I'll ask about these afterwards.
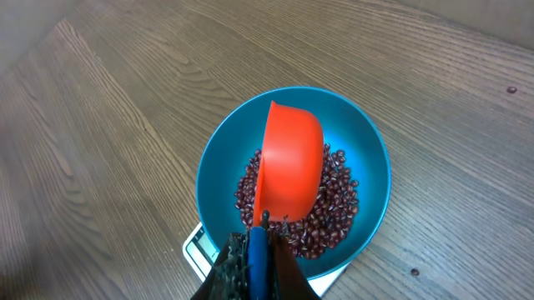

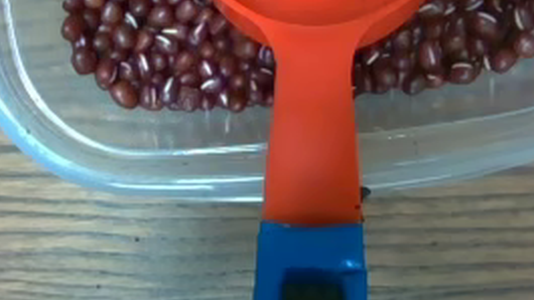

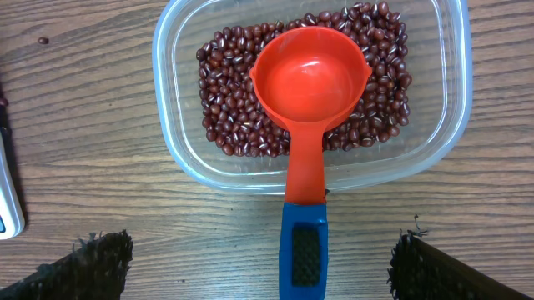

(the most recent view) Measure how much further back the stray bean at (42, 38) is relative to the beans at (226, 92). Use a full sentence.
Behind the beans at (226, 92), at a greater camera distance, sits the stray bean at (42, 38), by 52 mm.
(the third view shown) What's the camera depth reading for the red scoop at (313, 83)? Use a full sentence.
The range from the camera to the red scoop at (313, 83) is 168 mm.
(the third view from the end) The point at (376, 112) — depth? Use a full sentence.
Measured from the camera, the point at (376, 112) is 327 mm away.
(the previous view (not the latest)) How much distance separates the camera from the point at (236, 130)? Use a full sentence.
Measured from the camera, the point at (236, 130) is 215 mm away.
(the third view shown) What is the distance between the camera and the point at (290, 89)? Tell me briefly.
The depth of the point at (290, 89) is 168 mm.
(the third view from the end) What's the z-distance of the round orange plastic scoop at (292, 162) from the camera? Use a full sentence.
The z-distance from the camera to the round orange plastic scoop at (292, 162) is 120 mm.
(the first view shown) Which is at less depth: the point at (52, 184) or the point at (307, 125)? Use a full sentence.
The nearer to the camera, of the point at (52, 184) and the point at (307, 125), is the point at (307, 125).
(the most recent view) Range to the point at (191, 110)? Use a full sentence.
From where the picture was taken, the point at (191, 110) is about 222 mm away.
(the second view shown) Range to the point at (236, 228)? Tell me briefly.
The scene depth at the point at (236, 228) is 223 mm.
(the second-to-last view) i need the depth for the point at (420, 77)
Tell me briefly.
The point at (420, 77) is at a depth of 183 mm.
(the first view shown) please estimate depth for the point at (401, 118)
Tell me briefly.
The point at (401, 118) is at a depth of 314 mm.
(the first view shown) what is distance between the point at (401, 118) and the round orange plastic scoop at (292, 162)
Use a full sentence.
The 3D distance between the point at (401, 118) and the round orange plastic scoop at (292, 162) comes to 248 mm.
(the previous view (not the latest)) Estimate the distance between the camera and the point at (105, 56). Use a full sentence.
The estimated depth of the point at (105, 56) from the camera is 176 mm.
